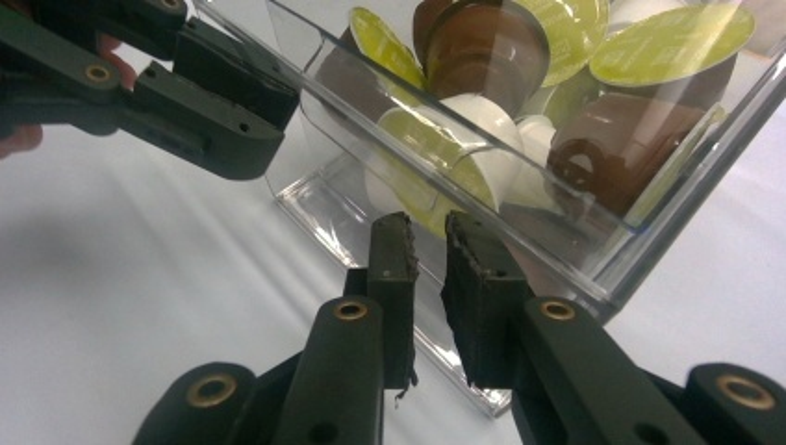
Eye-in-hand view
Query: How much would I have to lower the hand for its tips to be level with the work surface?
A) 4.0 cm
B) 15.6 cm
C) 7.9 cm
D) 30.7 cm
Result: C
